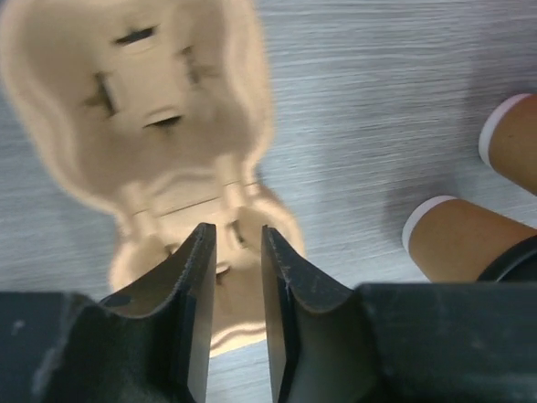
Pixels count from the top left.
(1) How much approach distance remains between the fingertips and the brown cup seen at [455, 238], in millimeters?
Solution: 48
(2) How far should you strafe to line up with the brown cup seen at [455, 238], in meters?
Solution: right: 0.149
